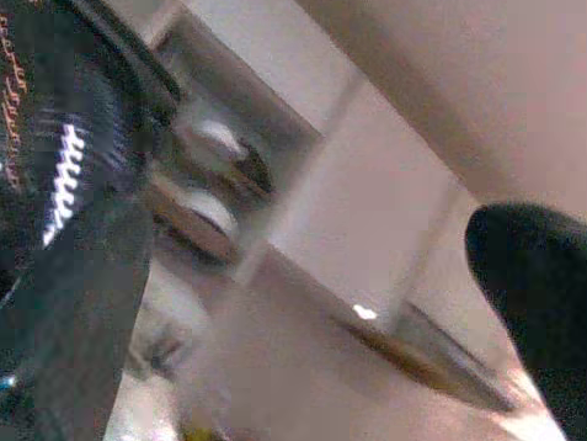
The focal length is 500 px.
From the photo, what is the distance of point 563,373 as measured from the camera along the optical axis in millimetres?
77

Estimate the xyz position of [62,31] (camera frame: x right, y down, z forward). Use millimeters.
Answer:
(-252, -205, 517)

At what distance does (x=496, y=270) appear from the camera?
3.64 inches

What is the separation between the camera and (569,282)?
2.97 inches

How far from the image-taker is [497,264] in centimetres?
9.2

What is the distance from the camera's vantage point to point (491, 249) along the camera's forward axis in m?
0.095

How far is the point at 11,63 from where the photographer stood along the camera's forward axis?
47.5 cm

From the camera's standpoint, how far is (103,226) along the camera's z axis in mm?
79

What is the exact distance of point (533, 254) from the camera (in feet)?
0.271

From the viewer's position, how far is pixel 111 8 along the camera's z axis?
21.99 inches
